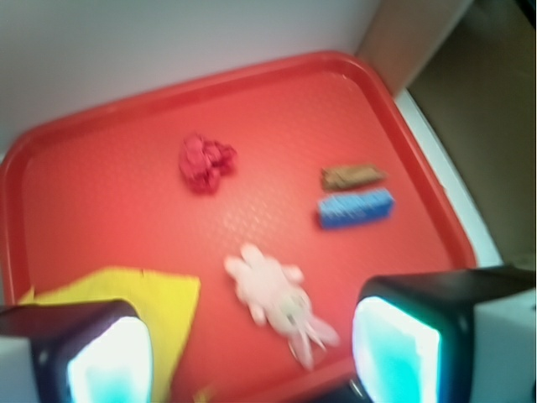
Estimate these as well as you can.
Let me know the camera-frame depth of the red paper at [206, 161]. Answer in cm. It's 27.4 cm away.
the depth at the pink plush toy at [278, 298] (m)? About 0.241 m.
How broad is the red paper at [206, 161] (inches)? I'd put it at 2.0 in.
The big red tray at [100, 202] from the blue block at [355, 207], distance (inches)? I get 10.0 in.
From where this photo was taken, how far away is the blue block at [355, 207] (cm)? About 26.7 cm from the camera.
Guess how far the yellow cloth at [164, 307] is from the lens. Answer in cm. 24.8 cm from the camera.
